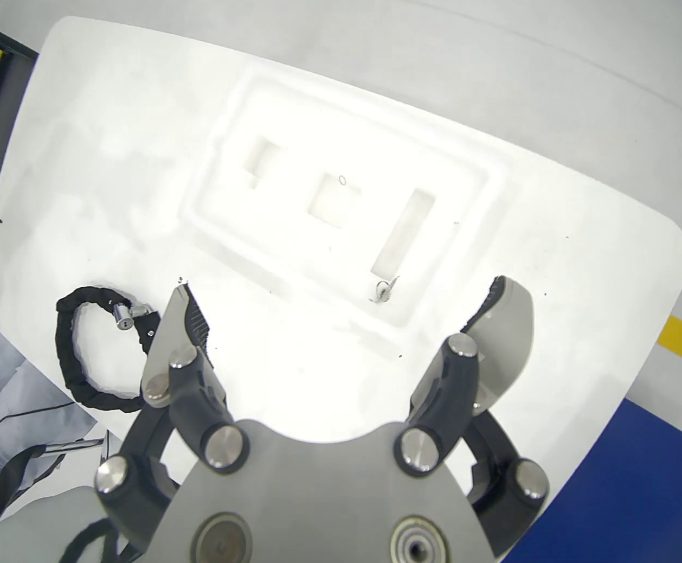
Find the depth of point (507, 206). 11 inches from the camera.
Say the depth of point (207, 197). Close to 11 inches.
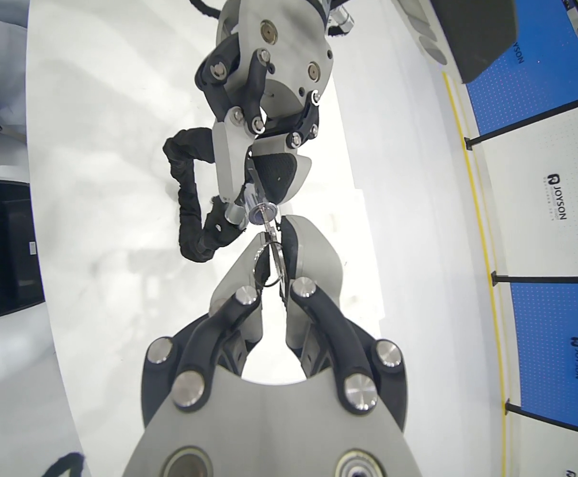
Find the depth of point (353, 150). 55 inches from the camera.
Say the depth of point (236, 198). Close to 6 inches.
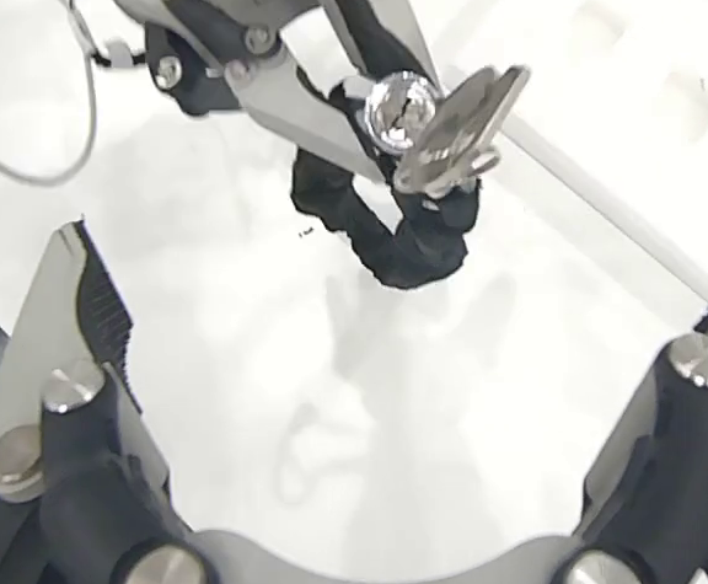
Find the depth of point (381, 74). 6 inches from the camera.
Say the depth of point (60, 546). Close to 3 inches.
